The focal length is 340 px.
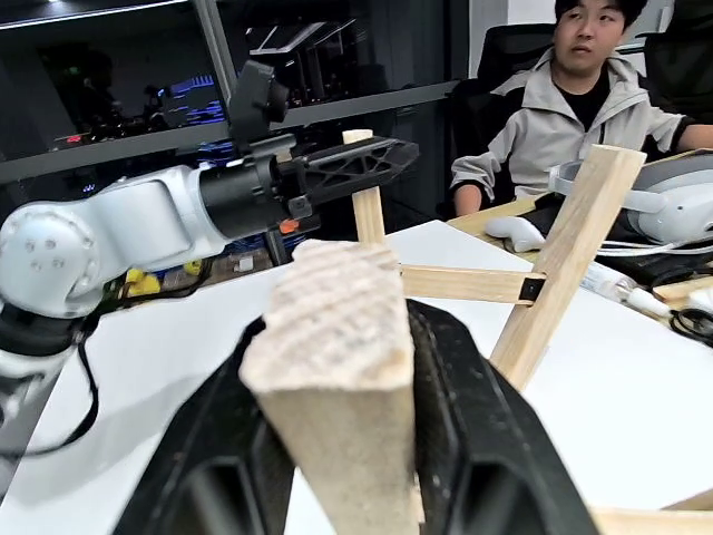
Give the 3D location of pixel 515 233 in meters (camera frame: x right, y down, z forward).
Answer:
(0.285, -0.096, 0.607)

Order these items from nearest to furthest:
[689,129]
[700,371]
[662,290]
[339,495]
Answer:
1. [339,495]
2. [700,371]
3. [662,290]
4. [689,129]

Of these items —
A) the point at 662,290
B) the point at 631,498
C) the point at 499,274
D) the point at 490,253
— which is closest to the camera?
the point at 499,274

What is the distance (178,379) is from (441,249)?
0.473 metres

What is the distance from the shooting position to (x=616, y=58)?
91.4cm

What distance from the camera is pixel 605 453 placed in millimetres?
279

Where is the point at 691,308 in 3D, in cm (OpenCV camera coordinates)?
(39.6, 2.5, 39.7)

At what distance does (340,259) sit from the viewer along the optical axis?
83 mm

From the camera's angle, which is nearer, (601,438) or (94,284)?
(94,284)

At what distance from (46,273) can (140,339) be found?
0.359 m

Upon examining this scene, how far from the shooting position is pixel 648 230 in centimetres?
49.1

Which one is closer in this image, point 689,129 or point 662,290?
point 662,290

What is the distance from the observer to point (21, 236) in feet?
0.608

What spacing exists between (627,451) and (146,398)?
1.610 feet

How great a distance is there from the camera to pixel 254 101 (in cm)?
19.8

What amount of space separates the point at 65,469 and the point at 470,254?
610 mm

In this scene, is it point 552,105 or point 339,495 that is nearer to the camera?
point 339,495

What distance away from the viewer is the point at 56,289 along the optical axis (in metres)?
0.197

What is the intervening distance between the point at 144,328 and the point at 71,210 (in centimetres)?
39.4

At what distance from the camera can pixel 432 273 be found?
202 millimetres

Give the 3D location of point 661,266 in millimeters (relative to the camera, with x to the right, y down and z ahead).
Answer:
(419, -28, 464)

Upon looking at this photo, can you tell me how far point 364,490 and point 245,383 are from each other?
0.114ft

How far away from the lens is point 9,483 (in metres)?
0.328
